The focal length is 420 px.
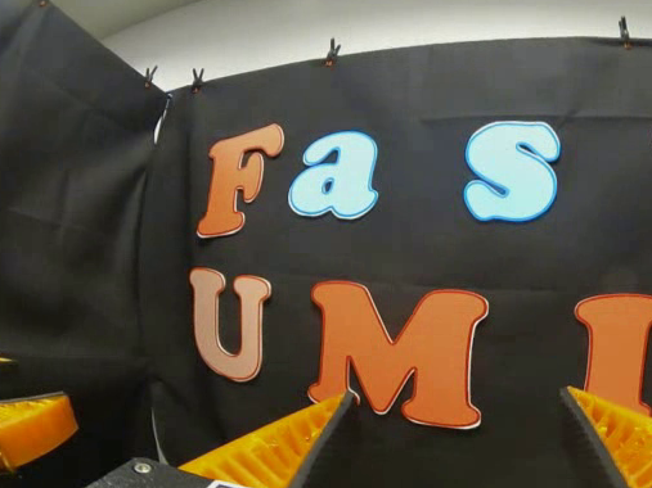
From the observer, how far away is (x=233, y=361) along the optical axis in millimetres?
876

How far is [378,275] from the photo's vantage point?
758mm

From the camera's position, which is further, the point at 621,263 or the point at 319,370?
the point at 319,370

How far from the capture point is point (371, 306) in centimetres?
75.1

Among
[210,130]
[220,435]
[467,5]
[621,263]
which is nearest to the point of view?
[621,263]

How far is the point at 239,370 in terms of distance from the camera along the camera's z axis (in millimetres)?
865

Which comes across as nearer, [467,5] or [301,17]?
[467,5]

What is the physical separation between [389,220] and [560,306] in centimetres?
36.3

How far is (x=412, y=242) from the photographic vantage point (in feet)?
2.437

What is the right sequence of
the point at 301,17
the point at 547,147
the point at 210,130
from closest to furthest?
1. the point at 547,147
2. the point at 210,130
3. the point at 301,17

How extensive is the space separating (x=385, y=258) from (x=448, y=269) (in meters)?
0.122

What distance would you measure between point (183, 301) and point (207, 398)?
0.272 meters

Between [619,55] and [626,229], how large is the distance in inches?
18.94

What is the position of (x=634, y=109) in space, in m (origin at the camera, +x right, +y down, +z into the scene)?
(0.599, -0.307, 0.605)

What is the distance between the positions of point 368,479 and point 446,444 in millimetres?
195

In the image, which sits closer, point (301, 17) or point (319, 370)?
point (319, 370)

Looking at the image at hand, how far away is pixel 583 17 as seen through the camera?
1044 millimetres

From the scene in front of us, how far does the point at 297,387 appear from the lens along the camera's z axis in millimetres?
800

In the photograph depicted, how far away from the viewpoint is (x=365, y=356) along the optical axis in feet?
2.422

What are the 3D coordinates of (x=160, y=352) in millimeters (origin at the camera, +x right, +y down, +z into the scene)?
(-438, 306, 952)

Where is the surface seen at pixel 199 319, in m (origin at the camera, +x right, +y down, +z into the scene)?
(-0.308, 0.200, 0.934)

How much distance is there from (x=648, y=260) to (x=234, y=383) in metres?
0.891

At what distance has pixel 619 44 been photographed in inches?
25.71
